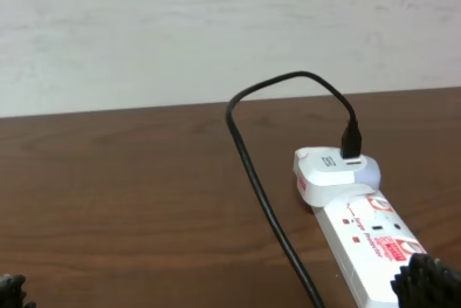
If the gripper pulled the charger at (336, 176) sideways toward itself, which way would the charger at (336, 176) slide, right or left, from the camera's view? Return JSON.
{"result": "left"}
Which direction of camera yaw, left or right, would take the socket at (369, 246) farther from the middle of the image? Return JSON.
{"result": "left"}
